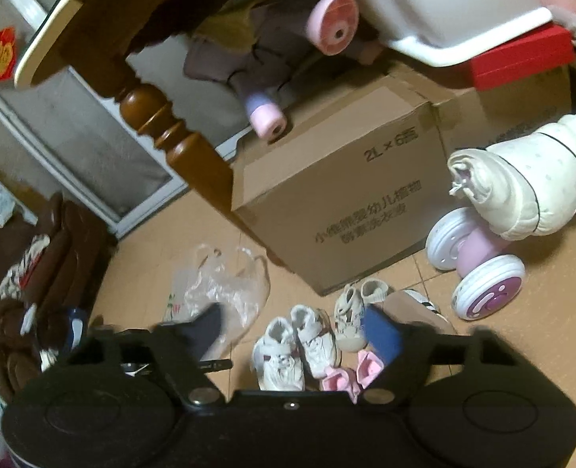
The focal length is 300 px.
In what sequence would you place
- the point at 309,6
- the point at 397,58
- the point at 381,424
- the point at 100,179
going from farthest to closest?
the point at 100,179
the point at 397,58
the point at 309,6
the point at 381,424

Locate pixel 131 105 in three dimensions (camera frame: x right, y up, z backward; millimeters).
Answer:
(-262, 216, -412)

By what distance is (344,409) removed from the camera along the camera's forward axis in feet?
0.173

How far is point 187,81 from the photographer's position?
1.241 meters

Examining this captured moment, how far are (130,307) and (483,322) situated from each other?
129.1cm

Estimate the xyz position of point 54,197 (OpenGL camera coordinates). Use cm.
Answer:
(-143.6, 23.6, -138.7)

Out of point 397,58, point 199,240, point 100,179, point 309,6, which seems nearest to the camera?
point 309,6

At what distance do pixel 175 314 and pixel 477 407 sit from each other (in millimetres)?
810

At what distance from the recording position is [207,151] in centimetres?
51.2

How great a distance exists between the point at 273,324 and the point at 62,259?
1.471m

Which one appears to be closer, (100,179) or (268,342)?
(268,342)

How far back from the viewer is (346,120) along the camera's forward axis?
0.452 metres

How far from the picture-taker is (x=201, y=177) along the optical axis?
52.3cm

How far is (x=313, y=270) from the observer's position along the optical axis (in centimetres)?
58.9

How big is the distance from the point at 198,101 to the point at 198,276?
39.24 inches

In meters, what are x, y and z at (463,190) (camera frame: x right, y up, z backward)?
(0.223, 0.056, -0.326)

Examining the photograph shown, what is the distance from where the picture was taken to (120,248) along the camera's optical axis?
1715 millimetres

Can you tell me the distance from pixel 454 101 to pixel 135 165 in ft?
5.586

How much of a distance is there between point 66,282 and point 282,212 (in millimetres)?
1485

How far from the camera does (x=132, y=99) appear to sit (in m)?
0.409

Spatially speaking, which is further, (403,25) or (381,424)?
(403,25)

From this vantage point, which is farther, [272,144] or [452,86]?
[272,144]

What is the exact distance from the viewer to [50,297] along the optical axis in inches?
44.79
